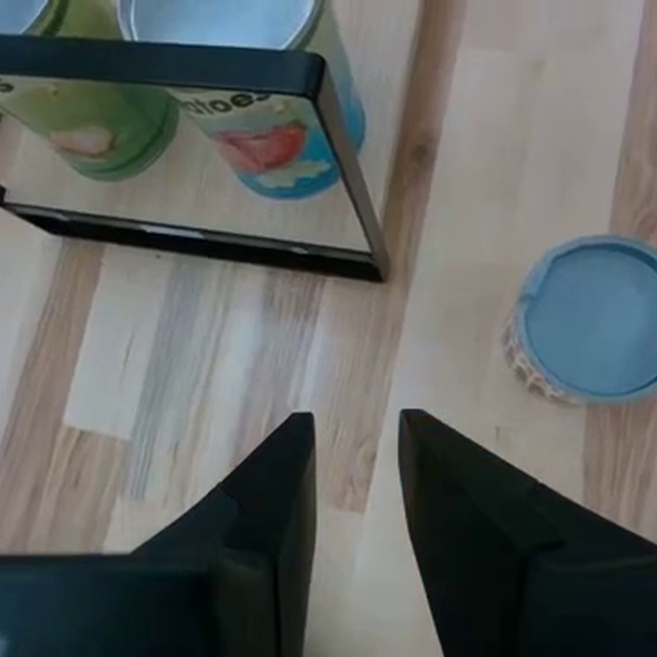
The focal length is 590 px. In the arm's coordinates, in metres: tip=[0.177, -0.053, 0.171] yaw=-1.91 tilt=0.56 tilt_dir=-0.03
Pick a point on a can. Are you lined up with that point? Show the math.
Can: at (265, 130)
Where the gripper would land: (396, 443)
Offset right in the image ~ -0.039 m
Offset up in the image ~ 0.109 m
Image right, in the arm's axes = (cos(yaw), sin(yaw)) = (cos(-1.91), sin(-1.91)) = (-0.333, -0.943)
Image up, in the arm's axes = (-sin(yaw), cos(yaw)) = (0.943, -0.333)
Move = offset right * image right + offset up * image up = -0.039 * (-0.333, -0.943) + 0.109 * (0.943, -0.333) = (0.116, 0.000) m
Target = tip + move = (0.177, -0.053) + (0.116, 0.000) = (0.293, -0.053) m
Length of the move = sqrt(0.116**2 + 0.000**2) = 0.116 m
Lined up (within 0.02 m)? 0.116 >= 0.02, so no
